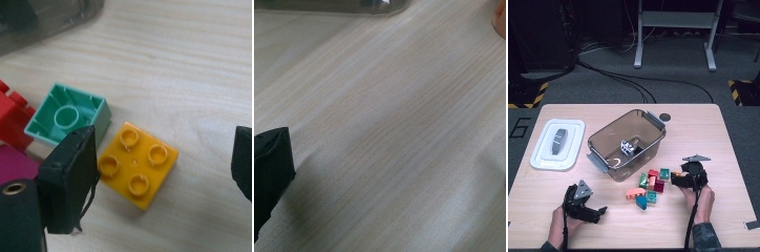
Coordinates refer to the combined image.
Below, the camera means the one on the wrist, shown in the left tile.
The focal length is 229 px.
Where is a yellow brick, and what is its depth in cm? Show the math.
Position in the image: (138, 164)
Endpoints: (106, 147), (163, 182)
Apparent size = √((163 − 106)² + (182 − 147)²) = 67 px
Physical size ≈ 3.2 cm
Depth = focal length × physical size ÷ apparent size = 229 × 3.2 ÷ 67 = 10.9 cm
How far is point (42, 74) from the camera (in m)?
0.156
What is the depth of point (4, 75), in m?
0.158
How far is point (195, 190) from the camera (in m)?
0.119
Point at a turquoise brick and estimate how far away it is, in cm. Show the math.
Position in the image: (69, 114)
Endpoints: (38, 108), (106, 130)
Apparent size = √((106 − 38)² + (130 − 108)²) = 71 px
Physical size ≈ 3.8 cm
Depth = focal length × physical size ÷ apparent size = 229 × 3.8 ÷ 71 = 12.3 cm
